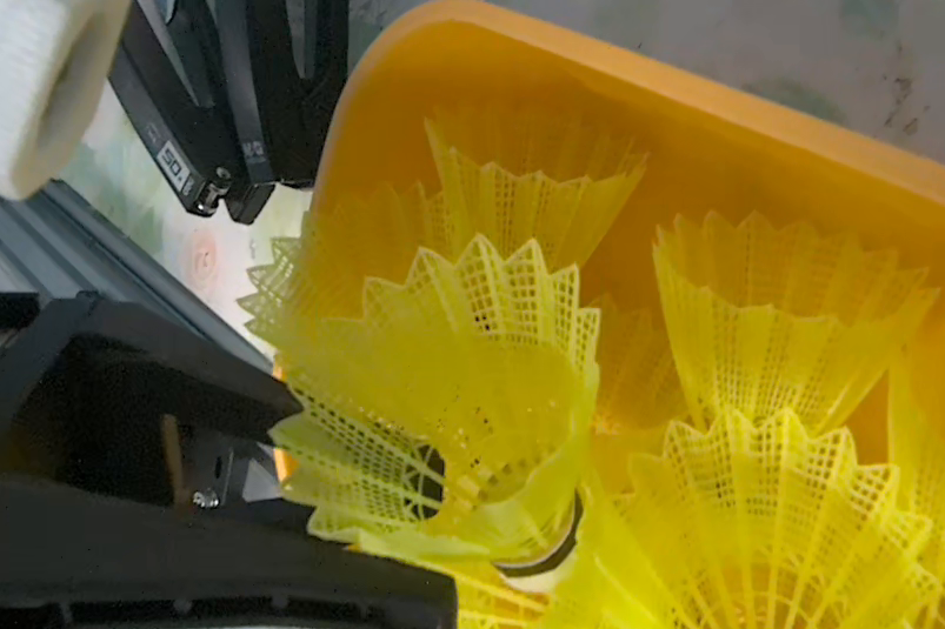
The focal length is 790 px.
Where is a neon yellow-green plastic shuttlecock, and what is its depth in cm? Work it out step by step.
Pixel: (517, 202)
Opposite edges: (439, 172), (628, 197)
Apparent size = sqrt((628 - 439)^2 + (197 - 172)^2) = 191 px
Real size: about 5.3 cm
Distance = focal length * real size / apparent size = 790 * 5.3 / 191 = 21.9 cm
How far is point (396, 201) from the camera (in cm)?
24.3
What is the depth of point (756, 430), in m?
0.16
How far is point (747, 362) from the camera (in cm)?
16.7
